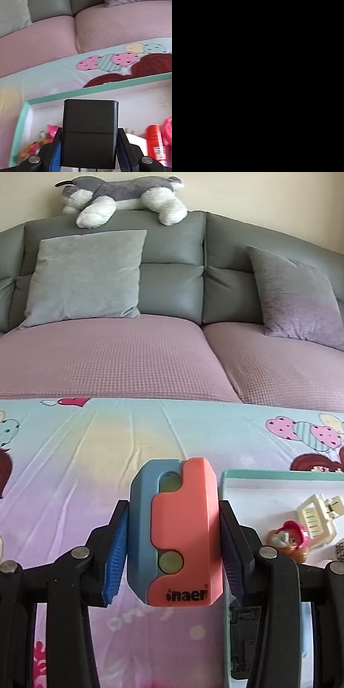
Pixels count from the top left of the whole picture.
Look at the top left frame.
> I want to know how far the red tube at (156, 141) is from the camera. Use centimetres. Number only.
16
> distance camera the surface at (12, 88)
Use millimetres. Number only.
349
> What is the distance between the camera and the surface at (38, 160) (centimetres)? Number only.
7
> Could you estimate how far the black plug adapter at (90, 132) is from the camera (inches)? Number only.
4
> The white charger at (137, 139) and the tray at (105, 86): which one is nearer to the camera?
white charger
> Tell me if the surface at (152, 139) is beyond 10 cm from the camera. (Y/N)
Y.
